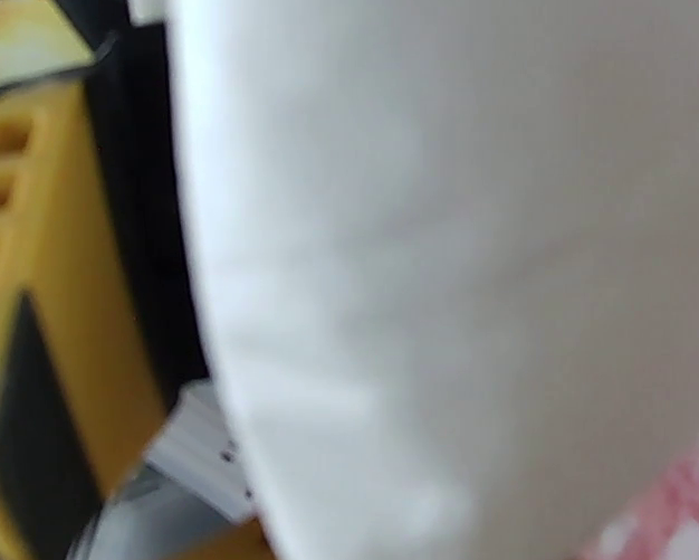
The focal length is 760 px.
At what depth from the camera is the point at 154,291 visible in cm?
12.8

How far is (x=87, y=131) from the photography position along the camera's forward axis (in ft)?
0.329

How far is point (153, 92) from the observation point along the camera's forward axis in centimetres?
11.9

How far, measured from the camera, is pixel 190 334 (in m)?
0.138

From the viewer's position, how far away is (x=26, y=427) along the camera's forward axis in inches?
2.58

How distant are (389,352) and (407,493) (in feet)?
0.038

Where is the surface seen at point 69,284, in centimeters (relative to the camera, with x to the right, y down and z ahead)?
(-3.4, 0.1, 8.6)

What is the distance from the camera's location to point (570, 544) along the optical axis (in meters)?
0.062

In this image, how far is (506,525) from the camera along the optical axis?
2.28 inches

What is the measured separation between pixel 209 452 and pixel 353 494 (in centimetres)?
41.5

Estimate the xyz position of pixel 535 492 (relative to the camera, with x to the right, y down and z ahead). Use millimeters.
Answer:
(15, 18, 58)

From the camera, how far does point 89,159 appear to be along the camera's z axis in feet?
0.329

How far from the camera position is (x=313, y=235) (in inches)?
2.23

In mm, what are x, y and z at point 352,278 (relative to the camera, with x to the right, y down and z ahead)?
(0, 0, 57)
